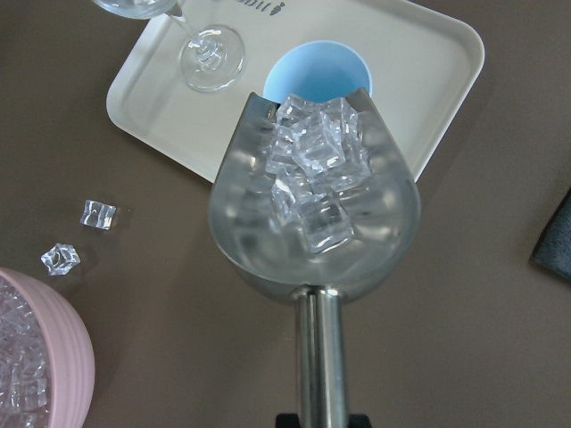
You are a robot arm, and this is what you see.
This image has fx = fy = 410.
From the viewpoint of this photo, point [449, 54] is 0.35 metres away.
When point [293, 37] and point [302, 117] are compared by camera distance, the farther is point [293, 37].
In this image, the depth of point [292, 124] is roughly 0.17 metres.
